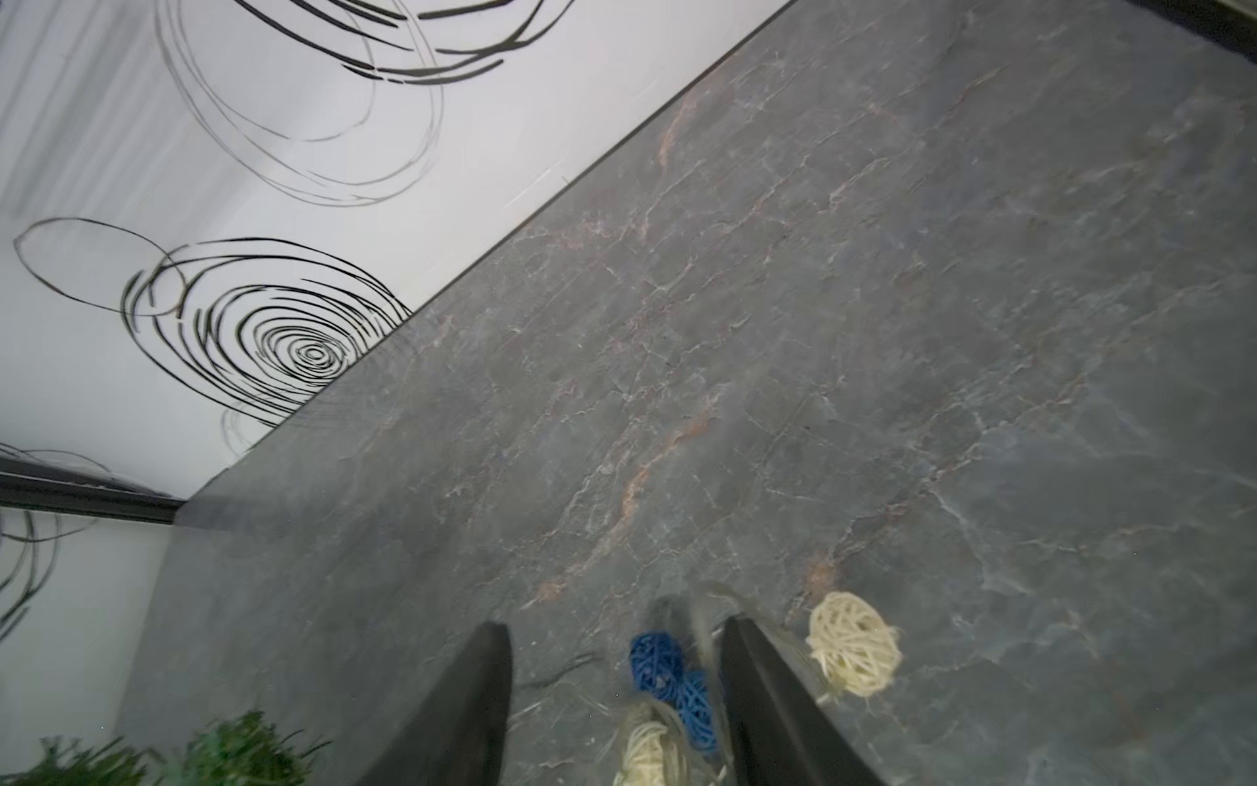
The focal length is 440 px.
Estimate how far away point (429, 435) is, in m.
0.411
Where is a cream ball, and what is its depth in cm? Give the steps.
Position in the image: (852, 650)
Edges: (824, 675), (880, 615)
Apparent size = √((880 − 824)² + (675 − 615)²) = 82 px
Actual size ≈ 3.4 cm
Distance from the camera = focal length × actual size ÷ apparent size = 440 × 3.4 ÷ 82 = 18.2 cm
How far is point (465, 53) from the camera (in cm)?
36.5
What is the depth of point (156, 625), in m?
0.583
